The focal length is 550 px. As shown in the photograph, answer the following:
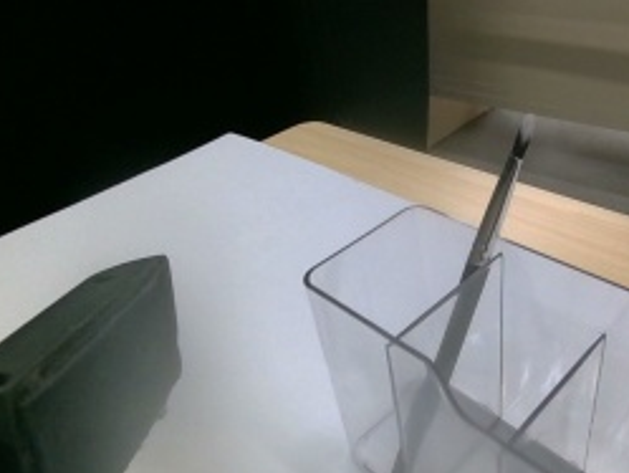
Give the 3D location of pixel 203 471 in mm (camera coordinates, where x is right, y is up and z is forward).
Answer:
(-49, -106, 254)

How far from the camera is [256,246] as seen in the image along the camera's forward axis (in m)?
0.397

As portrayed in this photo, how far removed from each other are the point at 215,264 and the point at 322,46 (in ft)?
2.628

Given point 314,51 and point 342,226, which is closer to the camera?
point 342,226

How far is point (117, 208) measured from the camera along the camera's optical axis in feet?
1.600

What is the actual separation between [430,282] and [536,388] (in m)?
0.060

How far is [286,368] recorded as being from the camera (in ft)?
0.968

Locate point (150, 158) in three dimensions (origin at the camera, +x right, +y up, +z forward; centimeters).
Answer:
(-26.1, 12.7, 93.1)

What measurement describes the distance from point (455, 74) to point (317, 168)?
1288 mm

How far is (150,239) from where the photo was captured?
0.434 meters

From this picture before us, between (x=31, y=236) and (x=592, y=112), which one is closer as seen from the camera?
(x=31, y=236)

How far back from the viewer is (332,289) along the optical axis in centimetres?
20.1

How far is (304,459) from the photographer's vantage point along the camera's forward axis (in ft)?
0.812

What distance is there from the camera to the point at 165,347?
88 mm

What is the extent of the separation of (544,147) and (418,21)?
0.823 metres

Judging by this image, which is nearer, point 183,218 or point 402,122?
point 183,218

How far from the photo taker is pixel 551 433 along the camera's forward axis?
16.2 centimetres

